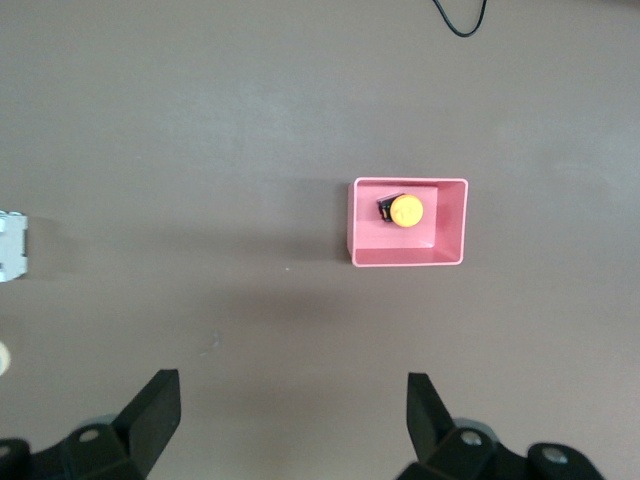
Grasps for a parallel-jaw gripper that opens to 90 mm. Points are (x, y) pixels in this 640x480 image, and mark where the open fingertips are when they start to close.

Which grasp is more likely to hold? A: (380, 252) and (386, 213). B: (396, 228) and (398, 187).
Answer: B

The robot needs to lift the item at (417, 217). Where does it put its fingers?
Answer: [[391, 231], [405, 185]]

